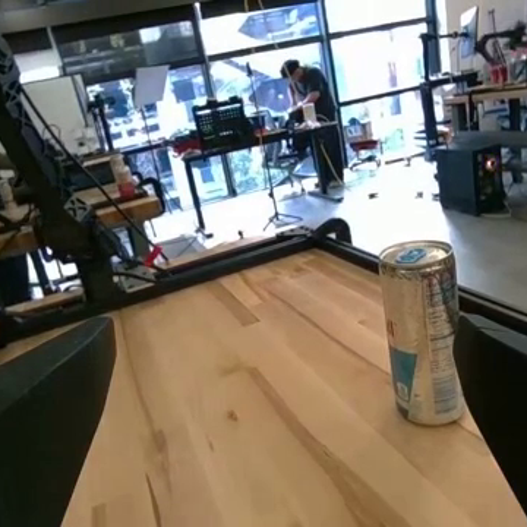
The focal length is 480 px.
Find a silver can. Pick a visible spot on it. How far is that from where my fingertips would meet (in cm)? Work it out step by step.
Where the fingertips would meet: at (295, 346), depth: about 10.9 cm
Silver can: at (417, 262), depth: about 32.5 cm
Forward = object depth - fingertip depth = 32.5 - 10.9 = 21.6 cm
Right of the fingertips: about 10.5 cm
Down from the fingertips: about -2.0 cm
Straight-line distance = sqrt(forward^2 + right^2 + down^2) = sqrt(21.6^2 + 10.5^2 + (-2.0)^2) = 24.1 cm
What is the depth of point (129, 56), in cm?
405.2
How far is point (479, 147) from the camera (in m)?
3.173
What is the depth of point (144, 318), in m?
0.691
